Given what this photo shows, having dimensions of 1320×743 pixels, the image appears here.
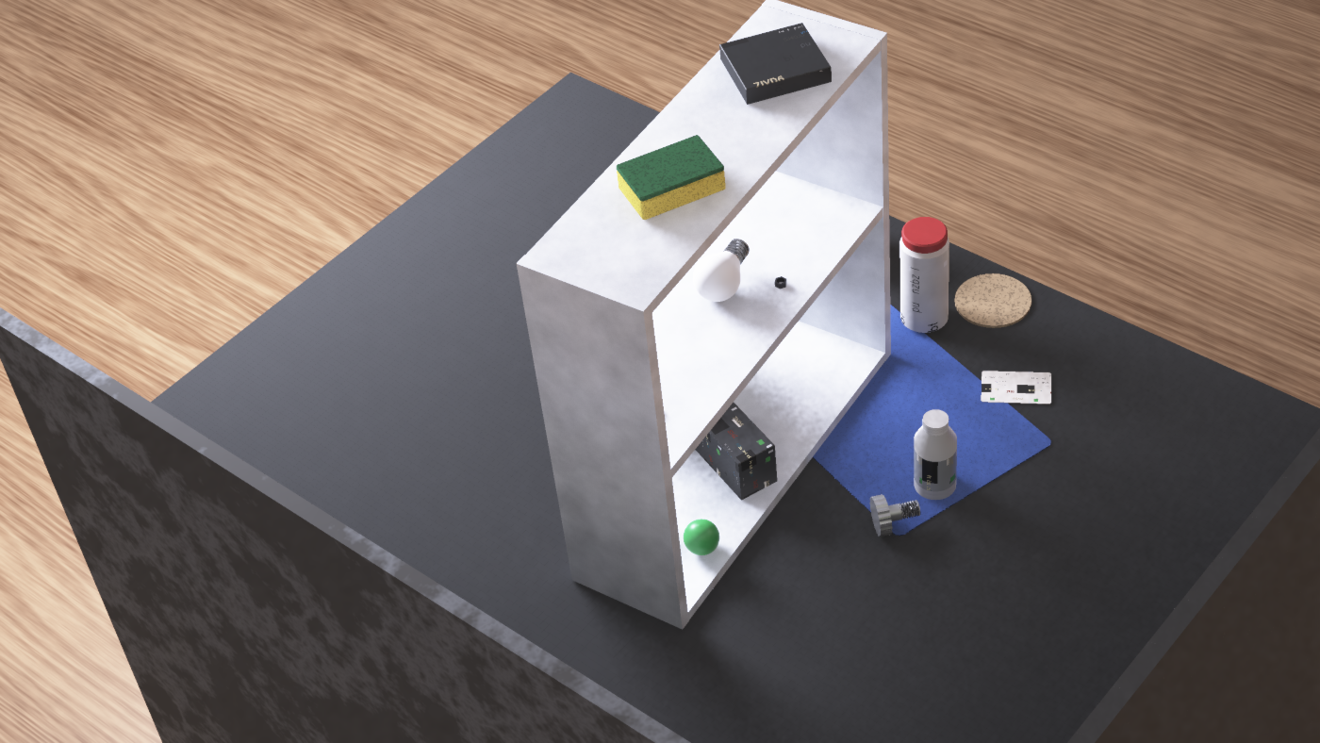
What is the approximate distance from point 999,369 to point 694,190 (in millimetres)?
667

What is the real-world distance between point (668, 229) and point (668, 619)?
50.7cm

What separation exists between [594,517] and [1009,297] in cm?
70.5

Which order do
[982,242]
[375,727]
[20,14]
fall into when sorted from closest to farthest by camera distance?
[375,727] < [982,242] < [20,14]

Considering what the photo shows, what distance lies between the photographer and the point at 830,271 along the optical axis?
250.1 centimetres

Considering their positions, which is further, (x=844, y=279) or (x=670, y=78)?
(x=670, y=78)

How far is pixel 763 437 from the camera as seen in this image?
257.0cm

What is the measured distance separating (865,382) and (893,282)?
0.198 meters

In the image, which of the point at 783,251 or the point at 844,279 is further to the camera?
the point at 844,279

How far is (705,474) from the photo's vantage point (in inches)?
103.26

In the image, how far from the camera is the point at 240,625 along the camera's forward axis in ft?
8.559

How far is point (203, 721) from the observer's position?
2954 millimetres

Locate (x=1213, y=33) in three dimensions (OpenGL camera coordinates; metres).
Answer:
(1.068, 0.652, -4.179)

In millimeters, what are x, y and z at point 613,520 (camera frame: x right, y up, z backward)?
(-52, -165, -2405)

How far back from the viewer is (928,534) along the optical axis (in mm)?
2549

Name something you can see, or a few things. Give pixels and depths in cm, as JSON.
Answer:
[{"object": "bulb", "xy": [720, 272], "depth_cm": 244.2}, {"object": "bottle", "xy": [935, 456], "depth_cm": 252.9}]

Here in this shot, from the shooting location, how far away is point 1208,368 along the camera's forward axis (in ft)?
8.858

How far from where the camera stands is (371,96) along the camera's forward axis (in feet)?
13.984
